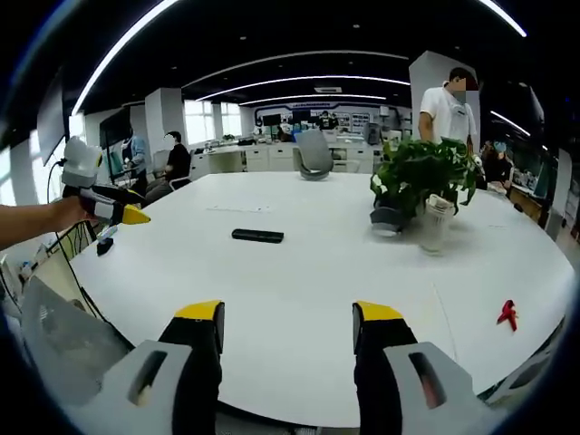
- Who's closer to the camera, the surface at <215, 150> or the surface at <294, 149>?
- The surface at <294, 149>.
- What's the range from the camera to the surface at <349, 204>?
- 0.7 metres.
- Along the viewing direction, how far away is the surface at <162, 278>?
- 0.4 metres.
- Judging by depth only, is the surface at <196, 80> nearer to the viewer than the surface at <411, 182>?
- No.
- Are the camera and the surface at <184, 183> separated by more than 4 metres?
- No.
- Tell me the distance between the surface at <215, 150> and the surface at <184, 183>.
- 1.3 metres.
